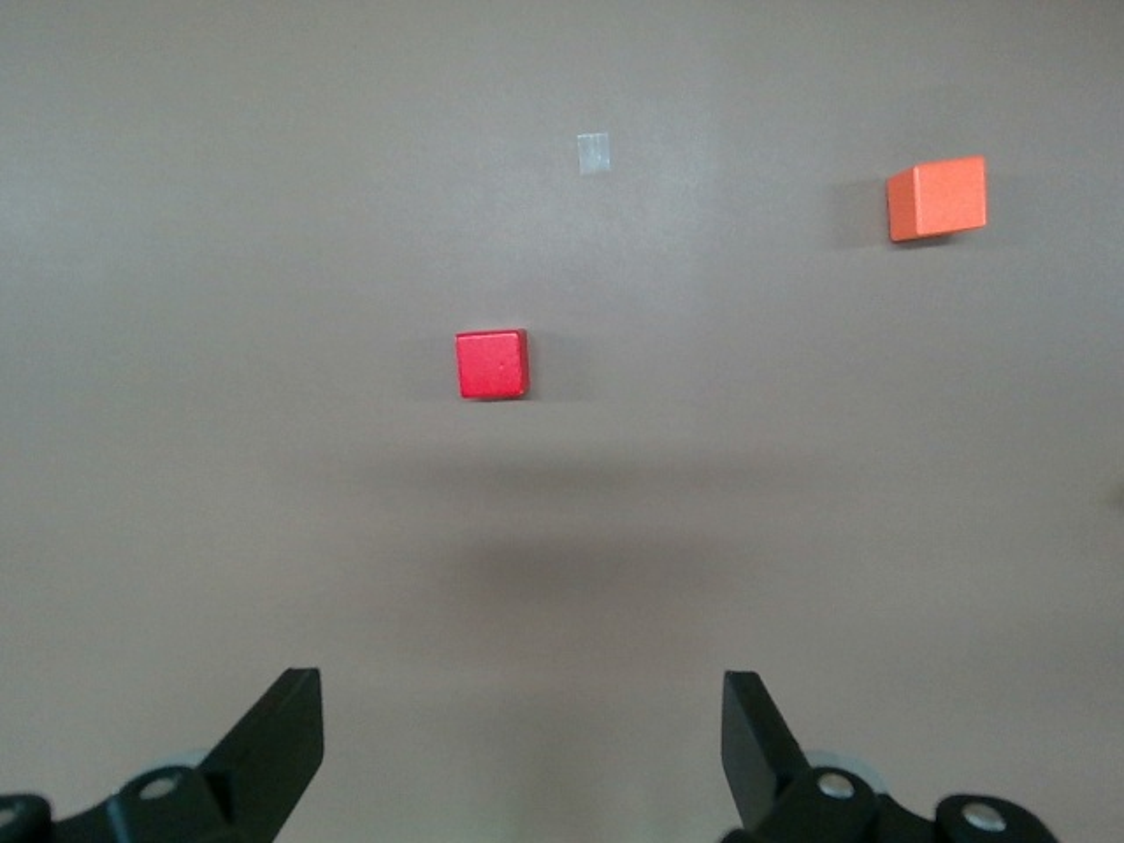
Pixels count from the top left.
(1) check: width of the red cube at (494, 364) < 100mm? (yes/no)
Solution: yes
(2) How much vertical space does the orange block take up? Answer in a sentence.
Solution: I'd say 53mm.
